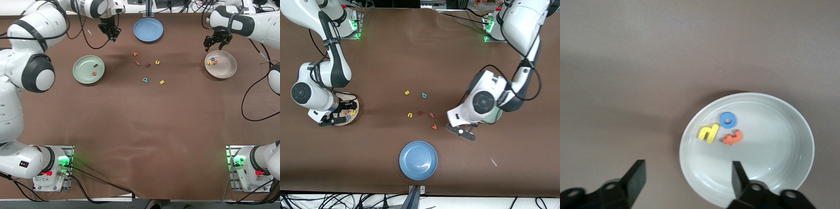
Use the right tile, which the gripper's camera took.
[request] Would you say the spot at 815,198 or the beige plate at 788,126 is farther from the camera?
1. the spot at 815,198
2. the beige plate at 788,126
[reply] 1.
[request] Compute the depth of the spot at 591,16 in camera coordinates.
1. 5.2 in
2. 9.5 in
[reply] 2.
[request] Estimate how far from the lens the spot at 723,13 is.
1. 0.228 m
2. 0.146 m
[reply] 1.
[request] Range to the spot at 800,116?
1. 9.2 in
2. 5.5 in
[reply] 1.
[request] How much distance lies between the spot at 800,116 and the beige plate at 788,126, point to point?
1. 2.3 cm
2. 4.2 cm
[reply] 1.
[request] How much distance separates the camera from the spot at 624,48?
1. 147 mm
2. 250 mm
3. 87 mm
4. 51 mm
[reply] 2.
